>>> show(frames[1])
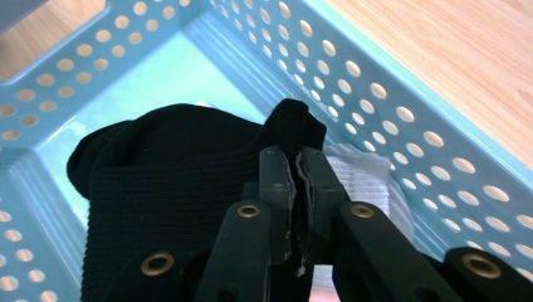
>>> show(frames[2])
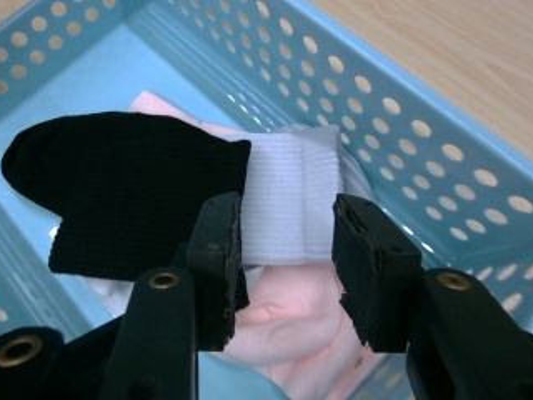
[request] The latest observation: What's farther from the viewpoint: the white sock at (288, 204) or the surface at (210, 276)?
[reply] That's the white sock at (288, 204).
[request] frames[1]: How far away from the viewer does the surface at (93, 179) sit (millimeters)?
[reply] About 154 millimeters.
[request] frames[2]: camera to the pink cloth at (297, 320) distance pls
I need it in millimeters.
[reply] Approximately 176 millimeters.
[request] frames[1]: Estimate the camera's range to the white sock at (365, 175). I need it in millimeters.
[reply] Close to 146 millimeters.
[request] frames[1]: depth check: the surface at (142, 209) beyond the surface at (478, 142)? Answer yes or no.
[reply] yes
